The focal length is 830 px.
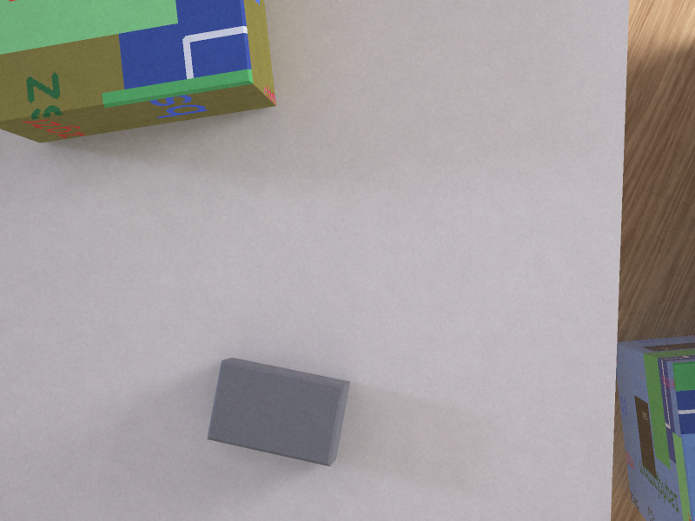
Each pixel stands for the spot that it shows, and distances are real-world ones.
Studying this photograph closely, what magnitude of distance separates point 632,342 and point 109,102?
0.40m

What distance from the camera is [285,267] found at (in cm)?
23.2

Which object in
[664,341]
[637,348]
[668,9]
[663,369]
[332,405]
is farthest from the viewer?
[668,9]

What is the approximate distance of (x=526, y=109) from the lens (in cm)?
22.4

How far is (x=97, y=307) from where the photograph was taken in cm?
24.0

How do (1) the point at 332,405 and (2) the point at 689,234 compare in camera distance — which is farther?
(2) the point at 689,234

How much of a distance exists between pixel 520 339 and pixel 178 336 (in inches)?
3.78

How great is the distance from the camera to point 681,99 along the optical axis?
0.54m

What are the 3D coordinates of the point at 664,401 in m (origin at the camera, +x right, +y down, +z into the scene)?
(0.154, 0.068, 0.401)

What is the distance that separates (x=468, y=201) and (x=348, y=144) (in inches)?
1.46

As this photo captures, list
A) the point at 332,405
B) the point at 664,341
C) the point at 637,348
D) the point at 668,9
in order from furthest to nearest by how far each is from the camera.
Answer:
1. the point at 668,9
2. the point at 664,341
3. the point at 637,348
4. the point at 332,405

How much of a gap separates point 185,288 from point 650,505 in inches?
13.49

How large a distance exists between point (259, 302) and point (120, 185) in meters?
0.05

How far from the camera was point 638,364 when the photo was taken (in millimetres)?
455

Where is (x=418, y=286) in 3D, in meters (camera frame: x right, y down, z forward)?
(0.019, 0.007, 0.227)

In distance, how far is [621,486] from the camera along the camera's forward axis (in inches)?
21.00

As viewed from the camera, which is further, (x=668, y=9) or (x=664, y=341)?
(x=668, y=9)

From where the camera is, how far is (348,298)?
229 millimetres

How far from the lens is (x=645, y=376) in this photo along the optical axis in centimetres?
44.2

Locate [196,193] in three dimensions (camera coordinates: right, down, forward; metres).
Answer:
(-0.043, -0.019, 0.237)

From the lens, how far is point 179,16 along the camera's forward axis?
8.36 inches

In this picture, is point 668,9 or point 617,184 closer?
point 617,184

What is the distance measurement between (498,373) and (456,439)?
21mm
